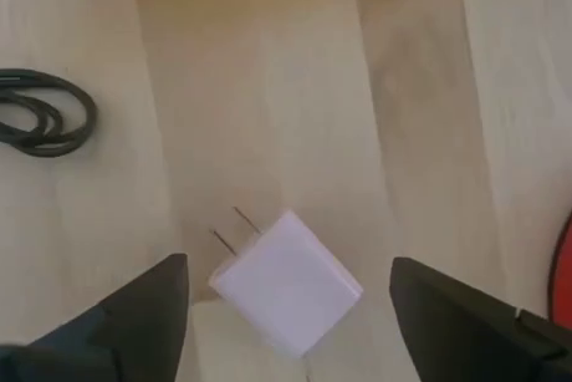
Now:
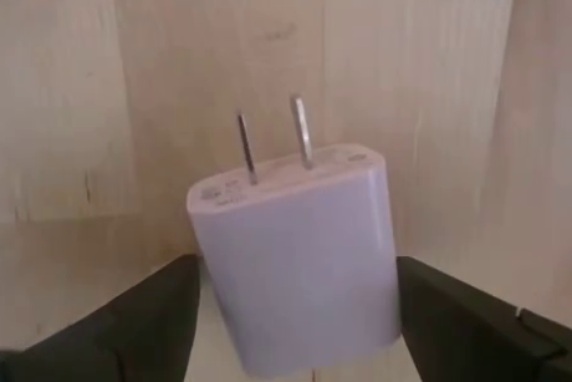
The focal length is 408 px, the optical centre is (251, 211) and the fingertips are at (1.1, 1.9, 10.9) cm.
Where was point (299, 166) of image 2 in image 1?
[255, 234]
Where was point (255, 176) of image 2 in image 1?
[235, 253]
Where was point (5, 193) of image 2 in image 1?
[106, 266]
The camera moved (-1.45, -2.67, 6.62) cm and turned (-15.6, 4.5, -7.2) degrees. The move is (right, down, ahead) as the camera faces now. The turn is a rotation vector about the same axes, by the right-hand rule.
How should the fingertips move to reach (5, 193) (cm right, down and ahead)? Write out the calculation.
Match in image 1: (106, 266)
Lens distortion: small
Without the rotation = (106, 266) rotated by (15.6, -4.5, 7.2) degrees = (69, 133)
Disparity in x = 69 - 5 = 64 px
Pixels from centre = 69 - 251 = -182 px
Depth = (focal length * move right - pixels from centre * move ahead) / disparity = (408 * (-1.45) - (-182) * 6.62) / 64 = (-591.6 - (-1204.84)) / 64 = 613.24 / 64 = 9.6 cm
Right of the camera = (x - centre x) * depth / focal length = (5 - 251) * 9.6 / 408 = -5.8 cm
Down from the camera = (y - centre y) * depth / focal length = (193 - 211) * 9.6 / 408 = -0.4 cm
Offset = (right, down, depth) - fingertips = (-5.8, -0.4, 9.6) - (1.1, 1.9, 10.9) = (-6.9, -2.3, -1.3) cm
Would the fingertips close on that exact spot? no
